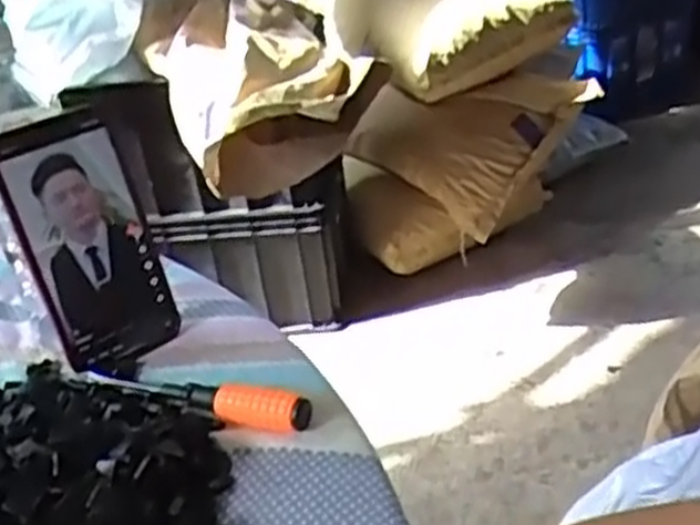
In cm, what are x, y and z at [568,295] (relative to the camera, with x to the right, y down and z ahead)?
(52.3, 7.8, 210.1)

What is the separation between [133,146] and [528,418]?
1.01 m

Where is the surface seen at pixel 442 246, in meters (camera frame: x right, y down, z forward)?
(0.236, -0.041, 2.255)

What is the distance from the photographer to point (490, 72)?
7.738 ft

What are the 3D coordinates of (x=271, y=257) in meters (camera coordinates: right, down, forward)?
(-0.179, -0.011, 2.053)

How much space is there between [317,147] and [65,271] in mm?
1211

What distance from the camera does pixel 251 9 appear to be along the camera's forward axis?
197.4 centimetres

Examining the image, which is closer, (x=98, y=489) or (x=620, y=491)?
(x=98, y=489)

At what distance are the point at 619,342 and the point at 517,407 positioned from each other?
32.0 centimetres

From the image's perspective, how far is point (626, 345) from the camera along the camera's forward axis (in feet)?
6.23

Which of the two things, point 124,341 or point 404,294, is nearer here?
point 124,341

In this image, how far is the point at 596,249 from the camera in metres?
2.20

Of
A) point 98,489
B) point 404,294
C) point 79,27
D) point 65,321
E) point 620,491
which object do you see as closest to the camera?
point 98,489

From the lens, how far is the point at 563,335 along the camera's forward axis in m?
2.01

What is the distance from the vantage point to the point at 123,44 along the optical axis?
1893 millimetres

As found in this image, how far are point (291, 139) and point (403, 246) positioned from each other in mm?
601

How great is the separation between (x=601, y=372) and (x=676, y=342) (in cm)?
21.0

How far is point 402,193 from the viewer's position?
91.69 inches

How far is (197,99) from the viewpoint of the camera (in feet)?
5.41

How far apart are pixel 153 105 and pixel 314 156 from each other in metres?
0.35

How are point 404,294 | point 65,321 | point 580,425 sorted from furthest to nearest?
point 404,294, point 580,425, point 65,321

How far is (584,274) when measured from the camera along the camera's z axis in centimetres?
217.3

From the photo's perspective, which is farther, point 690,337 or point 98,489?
point 690,337
